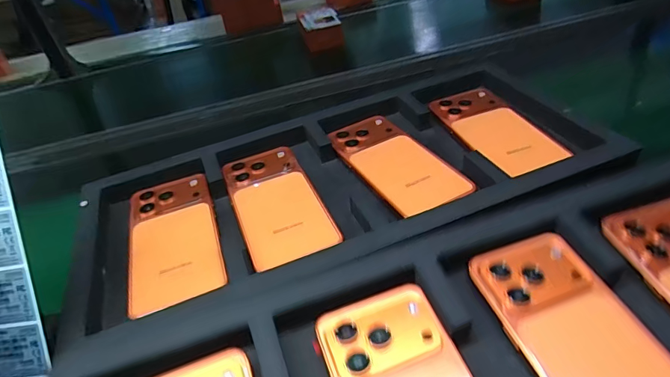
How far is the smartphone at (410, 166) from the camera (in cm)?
42.5
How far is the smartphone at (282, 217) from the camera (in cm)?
40.2
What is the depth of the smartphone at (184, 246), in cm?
38.0
